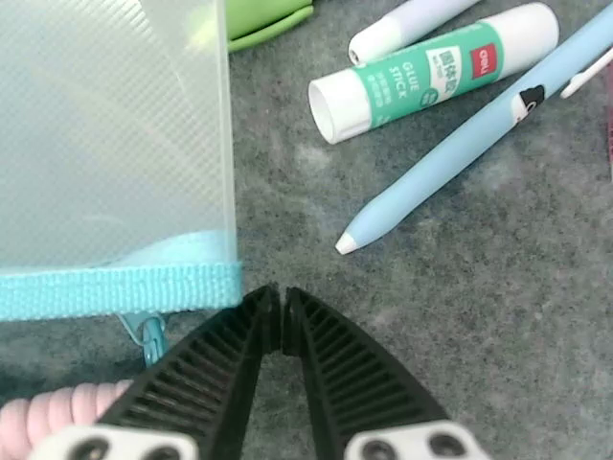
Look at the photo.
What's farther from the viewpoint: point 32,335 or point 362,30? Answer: Point 362,30
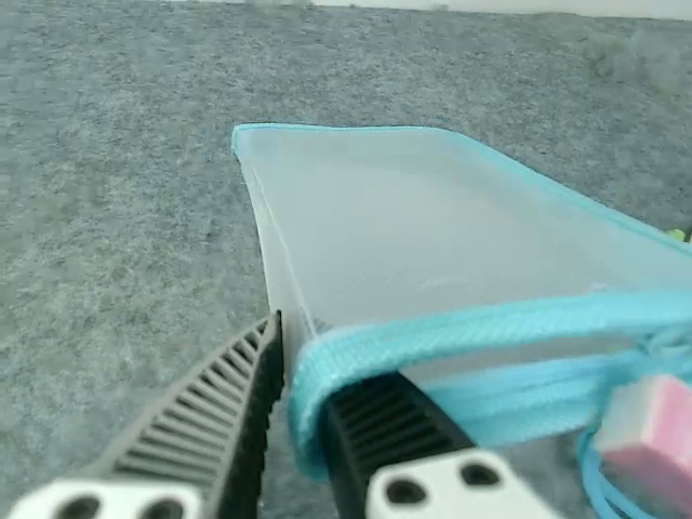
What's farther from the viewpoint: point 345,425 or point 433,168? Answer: Point 433,168
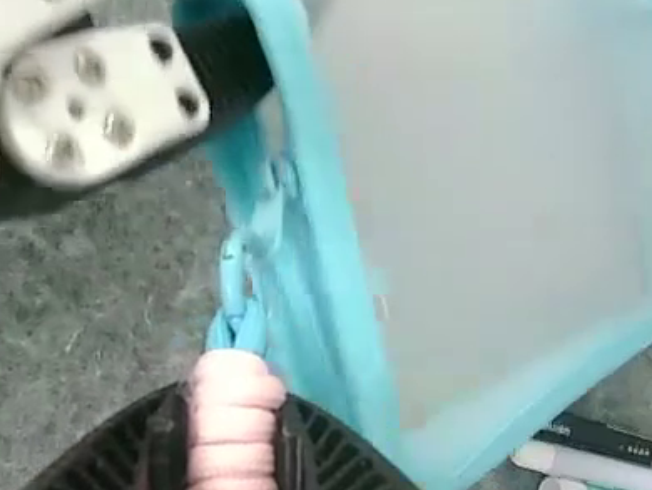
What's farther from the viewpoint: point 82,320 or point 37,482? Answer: Point 82,320
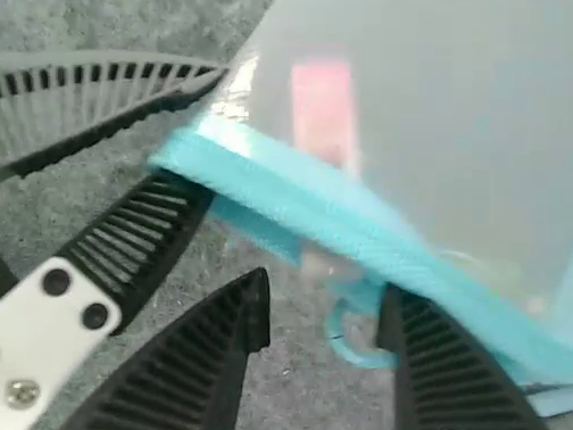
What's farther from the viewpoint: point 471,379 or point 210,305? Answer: Point 210,305
